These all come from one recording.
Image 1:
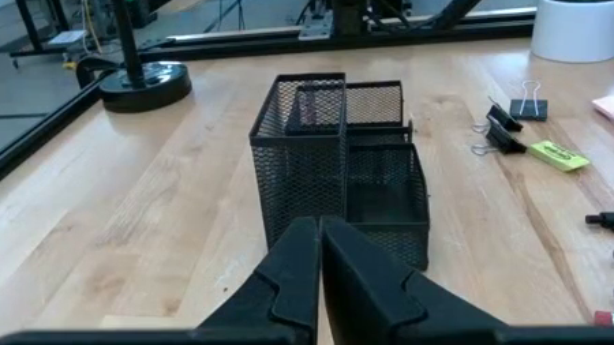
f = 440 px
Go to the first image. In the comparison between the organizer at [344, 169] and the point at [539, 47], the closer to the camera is the organizer at [344, 169].
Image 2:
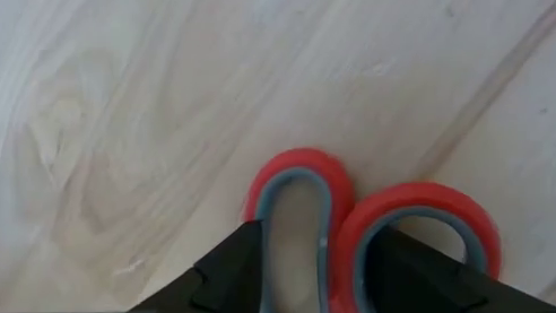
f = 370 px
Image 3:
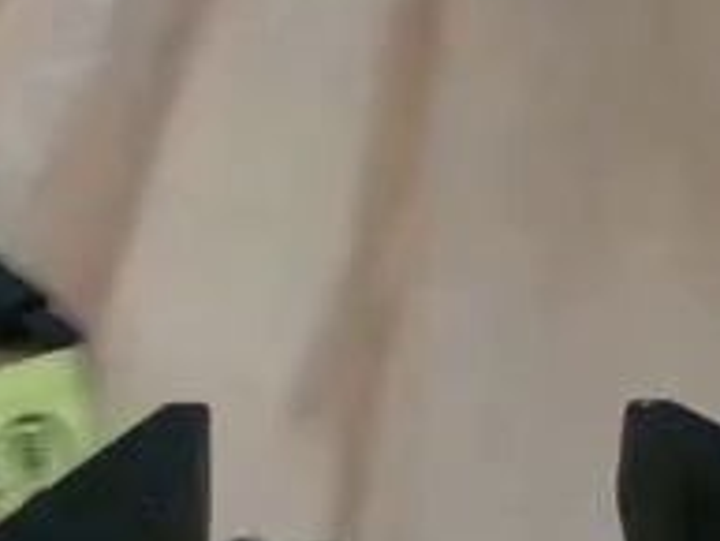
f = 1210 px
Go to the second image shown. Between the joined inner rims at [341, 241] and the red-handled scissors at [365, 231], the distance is 0.7 centimeters.
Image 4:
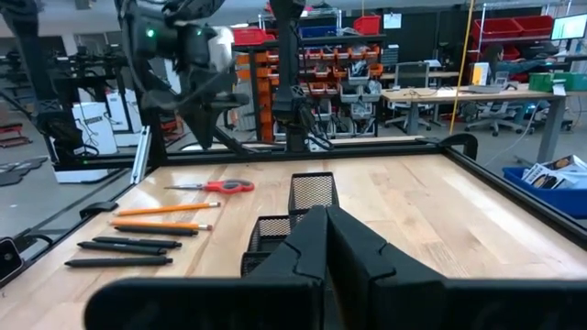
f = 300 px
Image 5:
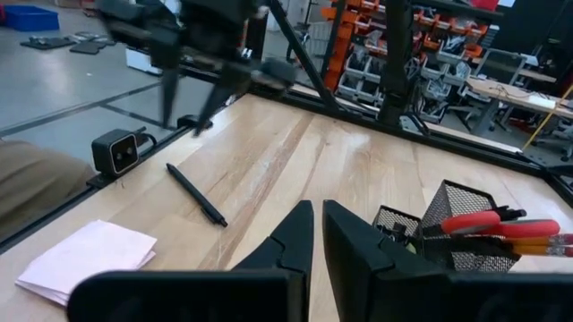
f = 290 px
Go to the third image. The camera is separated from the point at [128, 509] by 8.1 centimeters.
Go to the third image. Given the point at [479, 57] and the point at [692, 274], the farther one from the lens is the point at [479, 57].
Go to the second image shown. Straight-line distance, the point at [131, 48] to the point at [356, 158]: 7.7 centimeters.
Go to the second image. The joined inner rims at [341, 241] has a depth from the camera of 9.3 centimeters.
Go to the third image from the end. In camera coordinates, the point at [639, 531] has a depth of 10.2 centimeters.
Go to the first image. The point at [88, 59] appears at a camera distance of 67.2 centimeters.
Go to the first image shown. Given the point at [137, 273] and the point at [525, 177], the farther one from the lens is the point at [525, 177].
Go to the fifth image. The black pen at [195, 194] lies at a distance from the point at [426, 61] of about 206.0 centimeters.
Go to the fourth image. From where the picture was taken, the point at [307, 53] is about 222.1 centimeters away.
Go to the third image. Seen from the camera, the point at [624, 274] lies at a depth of 20.5 centimeters.
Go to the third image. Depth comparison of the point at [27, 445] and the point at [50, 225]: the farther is the point at [50, 225].
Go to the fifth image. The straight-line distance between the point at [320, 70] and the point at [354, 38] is 37.5 centimeters.
